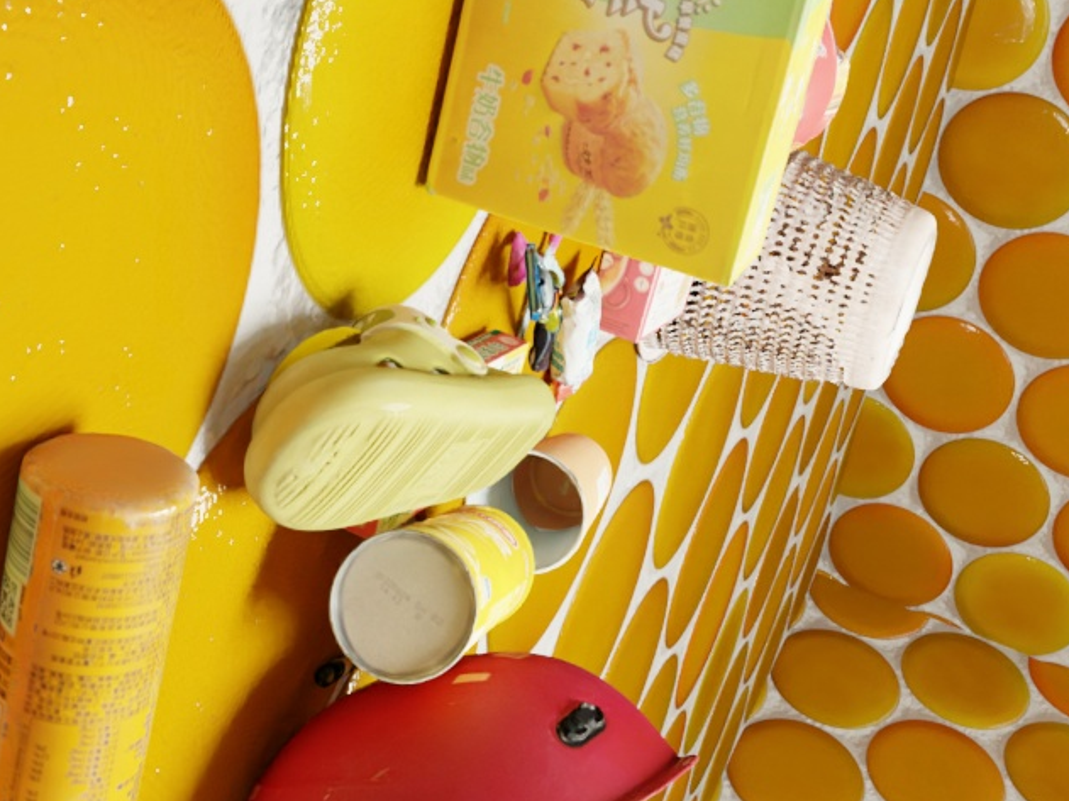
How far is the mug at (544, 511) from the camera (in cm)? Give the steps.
Edge pixels: (469, 503), (611, 465)
Actual size across the view ≈ 9.6 cm
Size in pixels = √((611 − 469)² + (503 − 465)²) = 147 px
Focal length ≈ 1550 px
Distance = focal length × actual size ÷ size in pixels = 1550 × 9.6 ÷ 147 = 101.2 cm
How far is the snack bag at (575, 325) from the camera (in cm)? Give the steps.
Edge pixels: (590, 267), (565, 399)
Actual size across the view ≈ 8.9 cm
Size in pixels = √((590 − 565)² + (399 − 267)²) = 134 px
Distance = focal length × actual size ÷ size in pixels = 1550 × 8.9 ÷ 134 = 102.9 cm
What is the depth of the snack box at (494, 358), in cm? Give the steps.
Edge pixels: (496, 329), (366, 537)
Actual size across the view ≈ 13.2 cm
Size in pixels = √((496 − 366)² + (537 − 329)²) = 245 px
Distance = focal length × actual size ÷ size in pixels = 1550 × 13.2 ÷ 245 = 83.5 cm
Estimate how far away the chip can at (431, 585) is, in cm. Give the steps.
Edge pixels: (329, 590), (529, 590)
Actual size across the view ≈ 10.3 cm
Size in pixels = 529 − 329 = 200 px
Distance = focal length × actual size ÷ size in pixels = 1550 × 10.3 ÷ 200 = 79.8 cm
